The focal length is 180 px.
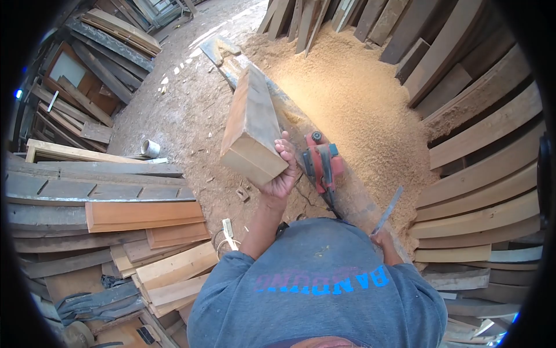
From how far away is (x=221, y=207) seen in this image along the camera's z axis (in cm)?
146.4

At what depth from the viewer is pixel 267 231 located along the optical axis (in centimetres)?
40.6

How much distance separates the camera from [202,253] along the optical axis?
1.234 m

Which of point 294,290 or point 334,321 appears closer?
point 334,321

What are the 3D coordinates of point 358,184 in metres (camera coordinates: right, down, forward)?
(0.363, 0.036, 0.755)

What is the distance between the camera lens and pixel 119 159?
1002mm

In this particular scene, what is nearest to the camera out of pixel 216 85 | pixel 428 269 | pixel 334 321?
pixel 334 321

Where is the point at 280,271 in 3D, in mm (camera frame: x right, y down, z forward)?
(5, 164, 280)

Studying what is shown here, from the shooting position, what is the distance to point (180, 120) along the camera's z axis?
1.735 metres

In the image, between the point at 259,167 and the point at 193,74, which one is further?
the point at 193,74

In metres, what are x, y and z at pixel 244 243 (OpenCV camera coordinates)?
(-0.084, 0.166, 0.418)

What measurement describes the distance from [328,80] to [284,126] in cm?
60.6

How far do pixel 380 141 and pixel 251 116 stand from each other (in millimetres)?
804

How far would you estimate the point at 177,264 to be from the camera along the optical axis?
995 mm

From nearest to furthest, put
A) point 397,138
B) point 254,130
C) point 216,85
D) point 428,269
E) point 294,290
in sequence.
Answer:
point 294,290
point 254,130
point 397,138
point 428,269
point 216,85

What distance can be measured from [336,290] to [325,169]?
0.478 m

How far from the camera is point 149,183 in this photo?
3.798ft

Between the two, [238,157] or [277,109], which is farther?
[277,109]

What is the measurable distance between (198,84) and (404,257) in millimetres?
2541

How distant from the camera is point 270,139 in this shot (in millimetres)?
341

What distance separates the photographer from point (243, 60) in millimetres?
910

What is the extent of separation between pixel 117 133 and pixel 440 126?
146.70 inches

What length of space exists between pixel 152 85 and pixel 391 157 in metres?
3.127
